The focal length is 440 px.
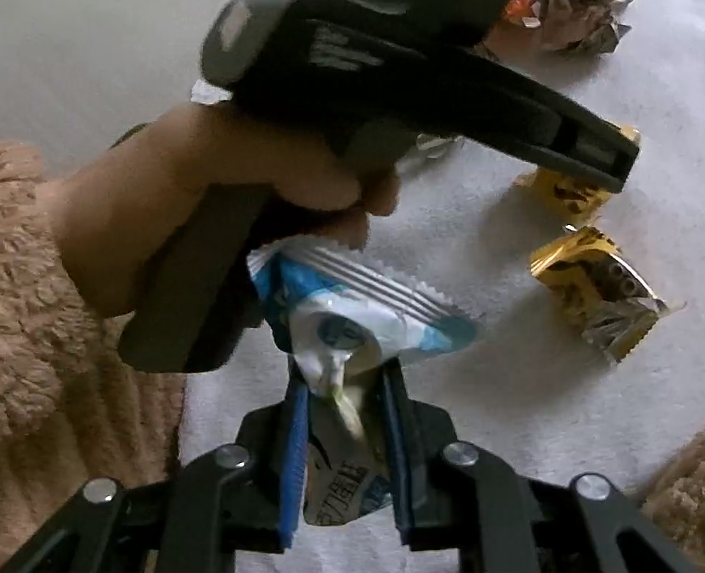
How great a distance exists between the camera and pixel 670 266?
172 millimetres

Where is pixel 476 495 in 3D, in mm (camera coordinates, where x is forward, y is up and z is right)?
(67, -36, 21)

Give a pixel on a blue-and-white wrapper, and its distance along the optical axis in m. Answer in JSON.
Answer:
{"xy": [349, 320], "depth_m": 0.104}

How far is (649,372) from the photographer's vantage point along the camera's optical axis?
160 mm

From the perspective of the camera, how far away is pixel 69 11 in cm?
42.1

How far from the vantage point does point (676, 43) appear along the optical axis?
0.210 meters

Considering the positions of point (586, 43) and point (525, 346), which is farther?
point (586, 43)

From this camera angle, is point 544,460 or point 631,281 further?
point 544,460

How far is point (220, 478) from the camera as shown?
72 millimetres

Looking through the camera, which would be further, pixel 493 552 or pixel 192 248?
pixel 192 248

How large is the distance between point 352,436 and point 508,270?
0.142m

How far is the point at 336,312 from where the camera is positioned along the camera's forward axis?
0.339ft

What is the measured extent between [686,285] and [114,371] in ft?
1.004

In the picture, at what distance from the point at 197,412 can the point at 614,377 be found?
0.240 metres

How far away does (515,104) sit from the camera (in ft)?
0.272

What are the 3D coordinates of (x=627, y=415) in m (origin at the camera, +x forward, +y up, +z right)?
(0.158, -0.058, 0.121)

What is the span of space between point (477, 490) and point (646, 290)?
0.412ft

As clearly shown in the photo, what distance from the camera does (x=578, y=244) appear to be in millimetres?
162
